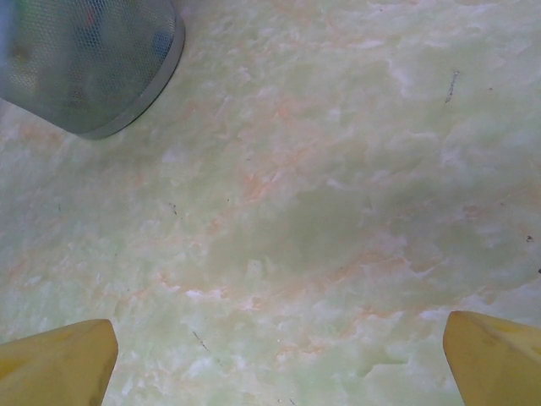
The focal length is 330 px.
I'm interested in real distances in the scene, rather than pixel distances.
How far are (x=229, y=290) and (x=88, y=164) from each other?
271mm

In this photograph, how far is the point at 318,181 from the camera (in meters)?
0.255

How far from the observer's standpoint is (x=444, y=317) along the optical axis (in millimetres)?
188

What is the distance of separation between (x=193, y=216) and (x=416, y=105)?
0.669ft

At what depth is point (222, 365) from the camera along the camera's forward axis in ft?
0.776

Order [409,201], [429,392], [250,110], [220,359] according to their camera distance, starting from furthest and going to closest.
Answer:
[250,110] > [220,359] > [409,201] > [429,392]

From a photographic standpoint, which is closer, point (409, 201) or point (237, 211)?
point (409, 201)

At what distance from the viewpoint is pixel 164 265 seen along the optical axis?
11.57 inches

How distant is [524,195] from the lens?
0.191 m

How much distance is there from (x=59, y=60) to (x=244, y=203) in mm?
222

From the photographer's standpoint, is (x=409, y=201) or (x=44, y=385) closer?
(x=44, y=385)

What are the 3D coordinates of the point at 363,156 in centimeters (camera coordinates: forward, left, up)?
(24.5, -6.7, 3.5)

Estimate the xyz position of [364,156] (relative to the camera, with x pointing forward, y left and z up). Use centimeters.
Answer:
(24.5, -6.8, 3.5)

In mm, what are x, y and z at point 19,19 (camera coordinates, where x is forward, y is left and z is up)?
(270, 209, 152)

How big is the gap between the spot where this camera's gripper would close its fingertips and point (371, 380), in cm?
13.3

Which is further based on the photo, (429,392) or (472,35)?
(472,35)

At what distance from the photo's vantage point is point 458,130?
220 millimetres

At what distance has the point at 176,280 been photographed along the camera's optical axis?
0.282 metres

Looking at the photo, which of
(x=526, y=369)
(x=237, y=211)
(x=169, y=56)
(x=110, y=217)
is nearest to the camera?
(x=526, y=369)

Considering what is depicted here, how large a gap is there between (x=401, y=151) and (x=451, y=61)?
79 millimetres

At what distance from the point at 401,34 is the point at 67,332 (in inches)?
11.72

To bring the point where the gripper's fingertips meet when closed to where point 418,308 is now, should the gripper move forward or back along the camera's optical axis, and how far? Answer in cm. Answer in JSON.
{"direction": "forward", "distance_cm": 10.2}

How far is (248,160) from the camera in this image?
0.293 m

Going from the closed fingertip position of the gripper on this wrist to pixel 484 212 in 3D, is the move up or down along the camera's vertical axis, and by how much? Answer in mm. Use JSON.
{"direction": "up", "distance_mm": 31}

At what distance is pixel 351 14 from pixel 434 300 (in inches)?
10.03

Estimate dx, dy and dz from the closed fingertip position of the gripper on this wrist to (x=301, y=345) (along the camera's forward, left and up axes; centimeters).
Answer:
(12.4, -1.7, -5.8)

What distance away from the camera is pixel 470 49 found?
0.237 metres
